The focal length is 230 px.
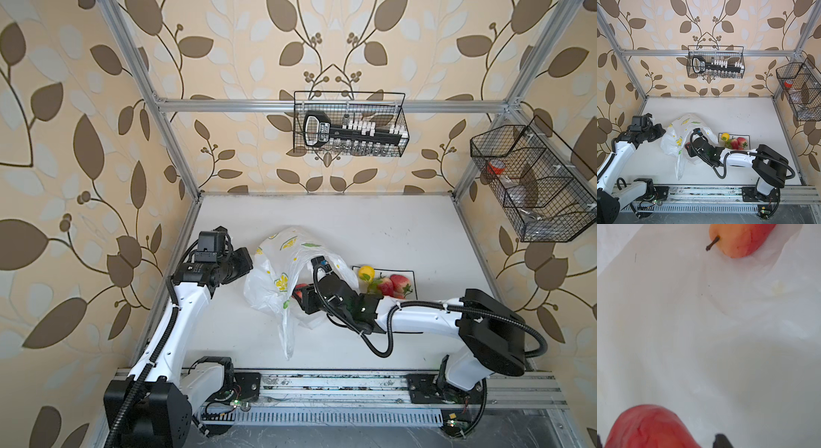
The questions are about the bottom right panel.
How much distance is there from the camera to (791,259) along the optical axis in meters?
0.237

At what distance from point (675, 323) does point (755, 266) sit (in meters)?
0.098

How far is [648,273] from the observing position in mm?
281

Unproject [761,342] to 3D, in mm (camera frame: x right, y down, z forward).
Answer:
(43, 4, 218)

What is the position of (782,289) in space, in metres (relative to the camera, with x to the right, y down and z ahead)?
(0.064, -0.041, 0.229)

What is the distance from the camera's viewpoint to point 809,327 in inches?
8.36

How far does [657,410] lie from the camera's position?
0.095 metres

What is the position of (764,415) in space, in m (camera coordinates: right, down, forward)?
(0.040, 0.057, 0.198)

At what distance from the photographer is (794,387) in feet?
0.657

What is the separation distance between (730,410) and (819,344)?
0.280 feet

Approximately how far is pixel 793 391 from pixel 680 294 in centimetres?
13.9

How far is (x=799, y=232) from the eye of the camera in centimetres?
24.4

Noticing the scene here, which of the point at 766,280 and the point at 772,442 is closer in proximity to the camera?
the point at 772,442

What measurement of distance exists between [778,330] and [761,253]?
0.263ft

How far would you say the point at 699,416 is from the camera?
0.209m

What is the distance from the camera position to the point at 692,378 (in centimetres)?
22.2

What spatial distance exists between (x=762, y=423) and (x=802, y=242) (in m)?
0.160

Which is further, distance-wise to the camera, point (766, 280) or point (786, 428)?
point (766, 280)

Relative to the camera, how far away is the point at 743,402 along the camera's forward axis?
8.08 inches
